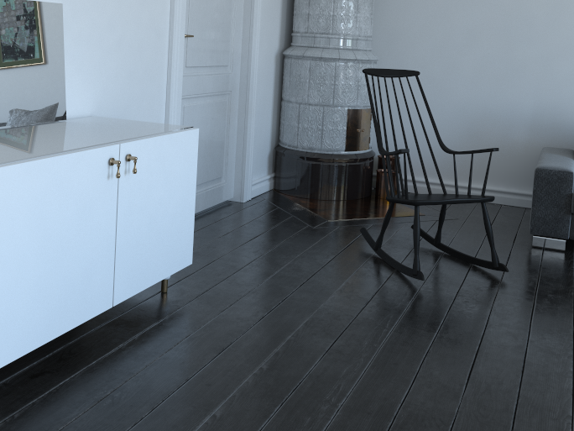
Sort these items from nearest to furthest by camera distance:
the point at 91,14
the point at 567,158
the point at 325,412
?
the point at 325,412, the point at 91,14, the point at 567,158

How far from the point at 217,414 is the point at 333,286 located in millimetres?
1294

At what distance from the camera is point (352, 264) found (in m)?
3.94

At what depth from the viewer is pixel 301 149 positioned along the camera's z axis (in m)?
5.35

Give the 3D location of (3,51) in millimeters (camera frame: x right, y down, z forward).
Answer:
(-1092, -627, 2828)

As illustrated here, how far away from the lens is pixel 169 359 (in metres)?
2.75

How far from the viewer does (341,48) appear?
17.0 feet

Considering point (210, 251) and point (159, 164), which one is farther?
point (210, 251)

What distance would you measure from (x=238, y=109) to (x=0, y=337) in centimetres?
296

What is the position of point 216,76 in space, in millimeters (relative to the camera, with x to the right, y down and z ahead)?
(-450, -883, 4669)

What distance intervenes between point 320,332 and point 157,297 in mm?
755

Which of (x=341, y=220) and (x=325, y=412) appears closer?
(x=325, y=412)

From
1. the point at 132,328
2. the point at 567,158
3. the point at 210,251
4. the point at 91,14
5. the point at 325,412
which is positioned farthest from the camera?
the point at 567,158

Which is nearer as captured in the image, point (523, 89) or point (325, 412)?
point (325, 412)

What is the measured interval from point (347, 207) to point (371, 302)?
1851 millimetres

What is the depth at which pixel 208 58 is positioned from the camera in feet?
14.9

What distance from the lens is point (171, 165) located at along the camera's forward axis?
310cm

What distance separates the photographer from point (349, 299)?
3.43 meters

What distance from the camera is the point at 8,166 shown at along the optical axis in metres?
2.21

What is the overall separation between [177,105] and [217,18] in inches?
30.8

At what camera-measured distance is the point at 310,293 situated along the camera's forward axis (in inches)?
137

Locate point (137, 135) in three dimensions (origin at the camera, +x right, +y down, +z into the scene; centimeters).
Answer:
(-165, -87, 816)

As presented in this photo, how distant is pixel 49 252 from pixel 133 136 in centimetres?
582
